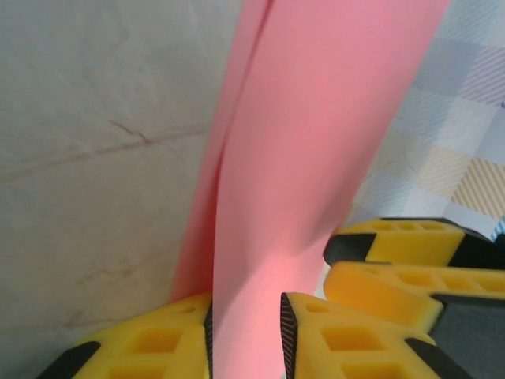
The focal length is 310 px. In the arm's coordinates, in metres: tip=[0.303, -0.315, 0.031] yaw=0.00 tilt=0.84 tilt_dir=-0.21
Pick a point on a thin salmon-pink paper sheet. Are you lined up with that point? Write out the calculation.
Thin salmon-pink paper sheet: at (321, 71)
Spot straight below the gripper: (226, 288)
Error right in the picture ≈ 0.039 m
Error up in the picture ≈ 0.060 m
Picture right, in the arm's axes = (cos(yaw), sin(yaw)) = (cos(0.00), sin(0.00)) = (1.000, 0.000)
Picture up, in the arm's axes = (-sin(yaw), cos(yaw)) = (0.000, 1.000)
Move = error right × picture right + error up × picture up = 0.039 × (1.000, 0.000) + 0.060 × (0.000, 1.000) = (0.039, 0.060) m
Target = tip + move = (0.303, -0.315) + (0.039, 0.060) = (0.342, -0.255) m
Distance to move = √(0.039² + 0.060²) = 0.072 m
Lined up (within 0.02 m)? 0.072 ≥ 0.02, so no
